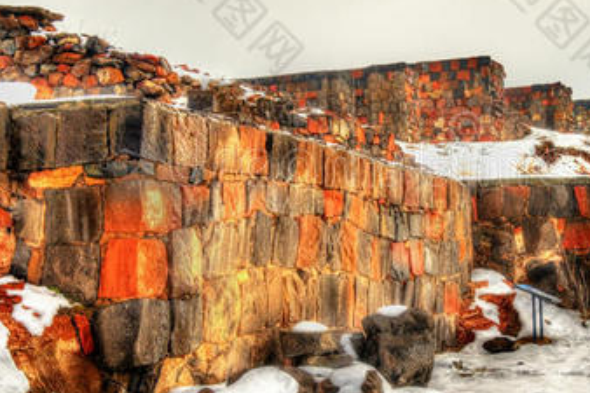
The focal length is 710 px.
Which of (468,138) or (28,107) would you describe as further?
(468,138)

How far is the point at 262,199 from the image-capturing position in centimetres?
554

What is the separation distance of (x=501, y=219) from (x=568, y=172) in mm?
3291

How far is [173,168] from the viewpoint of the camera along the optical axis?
4690 millimetres

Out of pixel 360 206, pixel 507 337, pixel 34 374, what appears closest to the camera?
pixel 34 374

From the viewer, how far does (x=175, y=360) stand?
15.3 feet

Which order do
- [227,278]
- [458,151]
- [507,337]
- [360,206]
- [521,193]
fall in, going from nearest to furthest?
[227,278], [360,206], [507,337], [521,193], [458,151]

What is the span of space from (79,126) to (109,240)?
0.73 meters

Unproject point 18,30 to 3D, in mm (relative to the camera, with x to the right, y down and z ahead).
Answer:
(-2924, -1778, 7829)

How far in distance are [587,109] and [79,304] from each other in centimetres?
2729

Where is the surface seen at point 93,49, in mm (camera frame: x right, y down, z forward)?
(-2125, -1567, 7732)

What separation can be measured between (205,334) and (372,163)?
2.89 m

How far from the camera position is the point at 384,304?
23.9ft

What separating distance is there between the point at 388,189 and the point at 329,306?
166 cm

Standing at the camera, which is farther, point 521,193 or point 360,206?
point 521,193

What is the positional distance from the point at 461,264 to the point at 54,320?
606cm

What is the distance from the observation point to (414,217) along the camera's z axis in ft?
26.3

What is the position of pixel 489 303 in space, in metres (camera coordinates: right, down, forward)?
(2.52, 1.38, 9.03)

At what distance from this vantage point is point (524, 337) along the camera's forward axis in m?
8.49

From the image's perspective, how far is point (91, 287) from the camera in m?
4.48

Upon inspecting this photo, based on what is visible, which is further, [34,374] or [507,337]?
[507,337]

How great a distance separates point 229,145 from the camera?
5129 millimetres

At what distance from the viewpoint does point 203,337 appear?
191 inches
